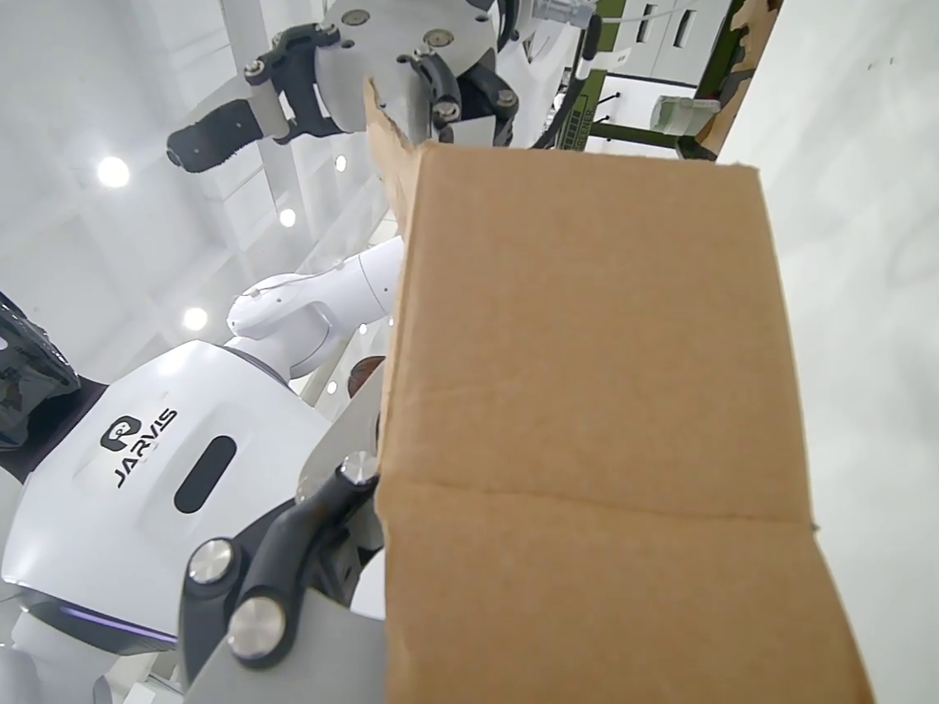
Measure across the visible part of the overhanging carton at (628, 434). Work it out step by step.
True size ≈ 6.8 cm
Edges: (382, 440), (801, 430)
Size in the image = √((801 − 382)² + (440 − 430)²) = 419 px
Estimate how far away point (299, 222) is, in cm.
515.8
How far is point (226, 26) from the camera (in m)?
3.87
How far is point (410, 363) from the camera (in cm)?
6.9
